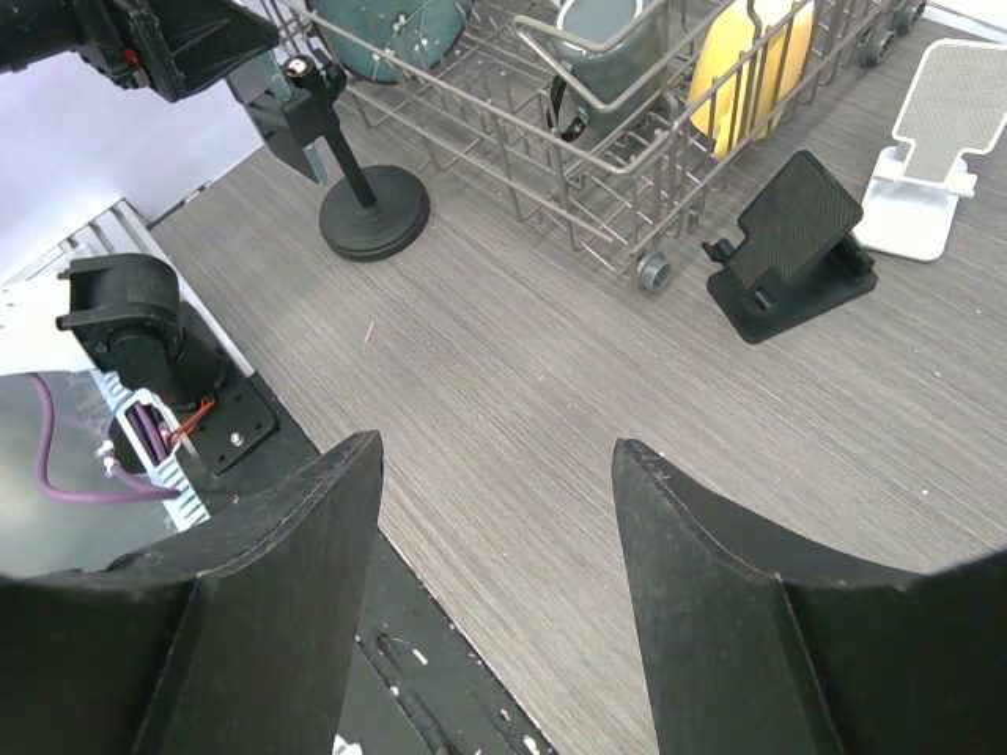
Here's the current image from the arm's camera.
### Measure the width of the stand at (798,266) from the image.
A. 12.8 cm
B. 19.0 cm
A

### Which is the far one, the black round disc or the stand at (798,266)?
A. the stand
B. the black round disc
B

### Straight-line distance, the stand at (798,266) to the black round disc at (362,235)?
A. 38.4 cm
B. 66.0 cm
A

